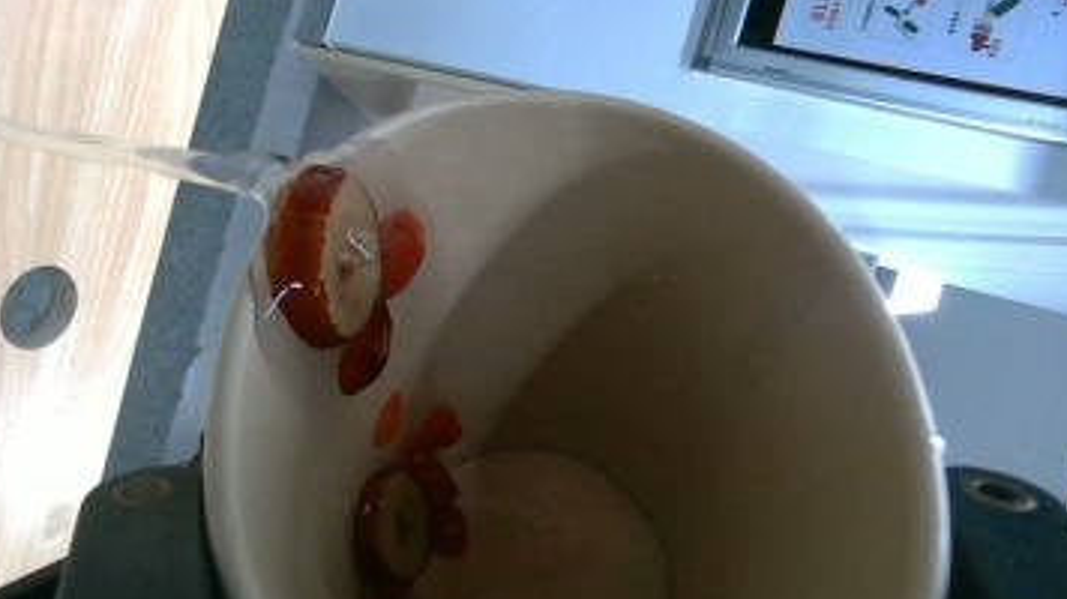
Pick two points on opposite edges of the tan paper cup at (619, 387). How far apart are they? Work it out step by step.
Actual size ≈ 7.5 cm
Edge pixels: (217, 385), (918, 389)
Apparent size = sqrt((918 - 217)^2 + (389 - 385)^2) = 701 px
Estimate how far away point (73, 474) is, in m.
0.434
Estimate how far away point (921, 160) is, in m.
1.290
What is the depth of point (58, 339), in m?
0.388
